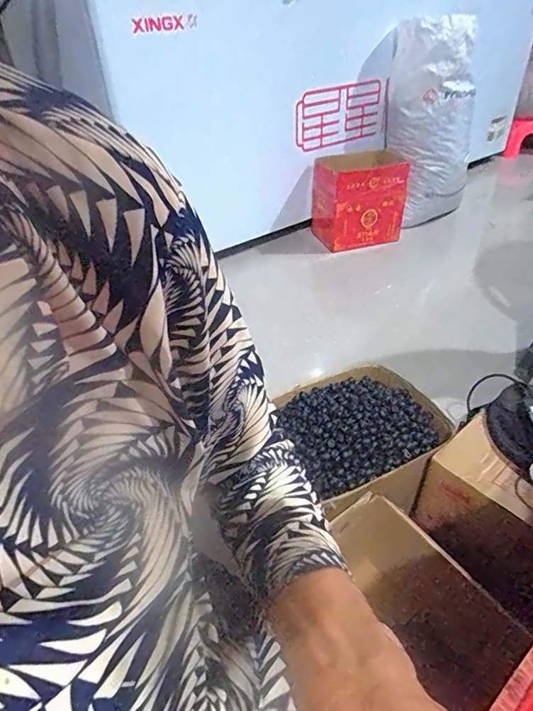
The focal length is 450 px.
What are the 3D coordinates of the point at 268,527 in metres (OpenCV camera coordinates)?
(0.001, 0.111, 0.289)

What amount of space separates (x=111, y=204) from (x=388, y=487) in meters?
0.70

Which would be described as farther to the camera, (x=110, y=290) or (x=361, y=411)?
(x=361, y=411)

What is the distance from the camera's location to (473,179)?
2393 millimetres

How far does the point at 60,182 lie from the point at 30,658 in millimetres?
179

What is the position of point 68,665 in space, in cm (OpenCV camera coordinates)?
(-7.7, 12.1, 17.4)

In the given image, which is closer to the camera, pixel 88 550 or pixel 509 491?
pixel 88 550

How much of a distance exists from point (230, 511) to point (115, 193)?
0.757 feet

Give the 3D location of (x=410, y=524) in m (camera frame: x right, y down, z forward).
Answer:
(0.209, 0.244, 0.647)

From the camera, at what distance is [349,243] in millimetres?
1705

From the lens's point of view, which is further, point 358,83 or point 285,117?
point 285,117

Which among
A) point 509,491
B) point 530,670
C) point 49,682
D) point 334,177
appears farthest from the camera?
point 334,177

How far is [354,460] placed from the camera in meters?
0.73

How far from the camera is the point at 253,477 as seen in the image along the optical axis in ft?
1.06

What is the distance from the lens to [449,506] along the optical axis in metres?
0.70

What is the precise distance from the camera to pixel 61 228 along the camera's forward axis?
169 mm

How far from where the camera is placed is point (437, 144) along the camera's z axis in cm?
169.2

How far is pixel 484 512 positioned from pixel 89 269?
0.67 m

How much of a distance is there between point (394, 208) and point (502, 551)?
4.399 ft

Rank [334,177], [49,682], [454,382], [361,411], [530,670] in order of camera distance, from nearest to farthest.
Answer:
[49,682], [530,670], [361,411], [454,382], [334,177]

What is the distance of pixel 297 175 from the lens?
1.82 m

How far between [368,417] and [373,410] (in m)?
0.02

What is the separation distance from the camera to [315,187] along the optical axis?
69.01 inches
